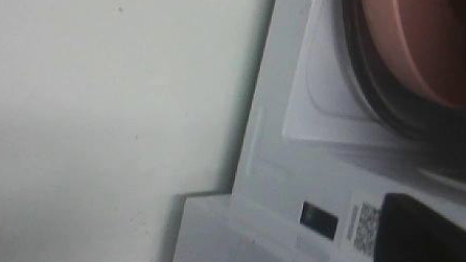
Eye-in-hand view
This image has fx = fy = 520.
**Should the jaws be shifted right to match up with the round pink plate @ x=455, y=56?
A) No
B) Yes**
B) Yes

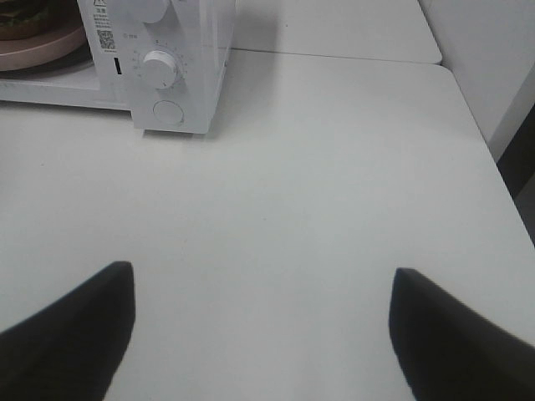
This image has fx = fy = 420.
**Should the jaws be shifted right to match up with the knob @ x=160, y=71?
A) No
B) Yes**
A) No

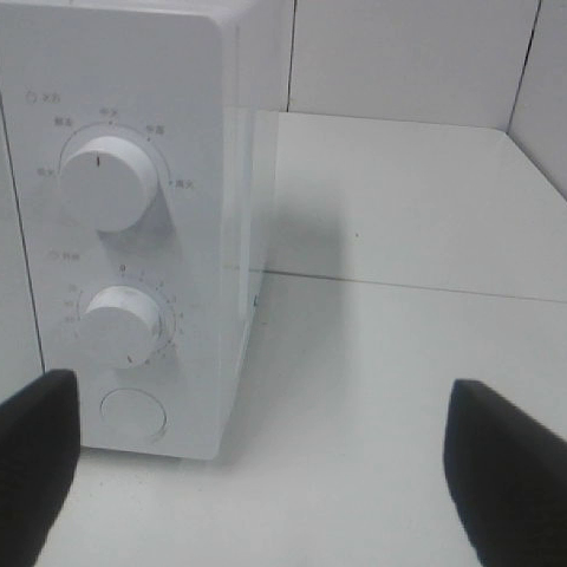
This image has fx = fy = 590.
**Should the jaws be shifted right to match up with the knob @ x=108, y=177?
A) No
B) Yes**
A) No

